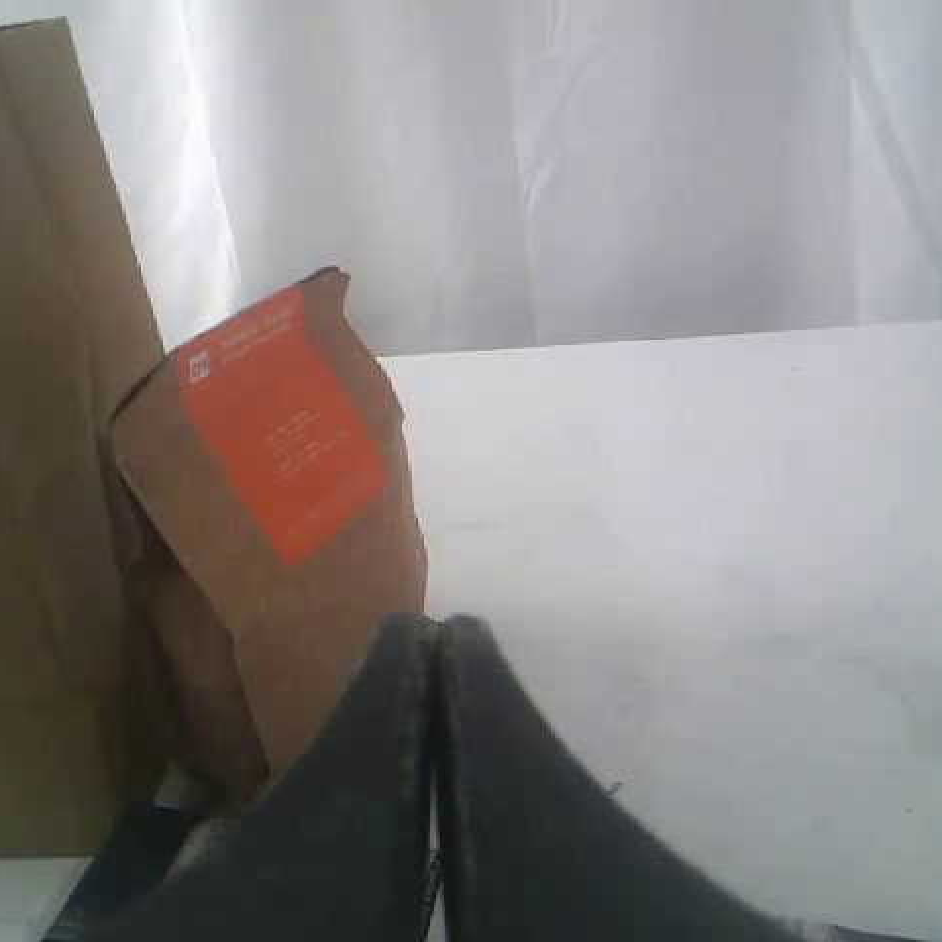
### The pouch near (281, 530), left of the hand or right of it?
Left, that's it.

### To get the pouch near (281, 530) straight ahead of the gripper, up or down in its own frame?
Move down.

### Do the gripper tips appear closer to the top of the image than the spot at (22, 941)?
Yes.

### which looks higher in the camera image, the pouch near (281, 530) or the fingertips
In the camera image, the pouch near (281, 530) appears higher than the fingertips.

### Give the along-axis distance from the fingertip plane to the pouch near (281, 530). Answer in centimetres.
20.1 centimetres or so.

